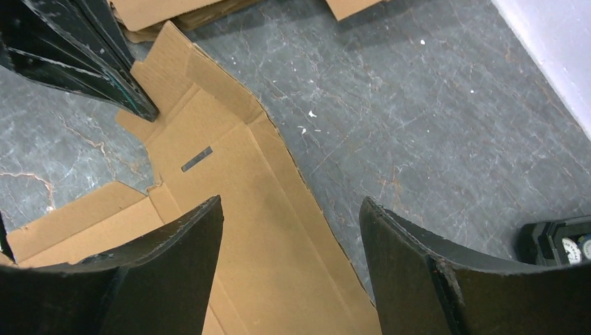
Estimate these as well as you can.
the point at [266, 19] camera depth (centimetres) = 40.4
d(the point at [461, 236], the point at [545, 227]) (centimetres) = 8.2
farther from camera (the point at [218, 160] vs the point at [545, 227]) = point at [545, 227]
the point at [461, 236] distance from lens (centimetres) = 36.2
